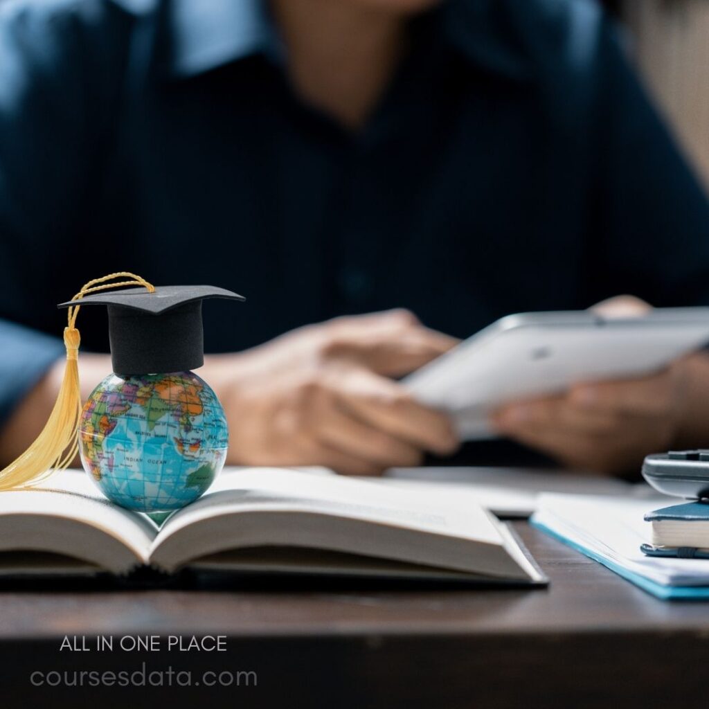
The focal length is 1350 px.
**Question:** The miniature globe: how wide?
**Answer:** 66 millimeters

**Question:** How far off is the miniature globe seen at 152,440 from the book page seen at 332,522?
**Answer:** 90 millimeters

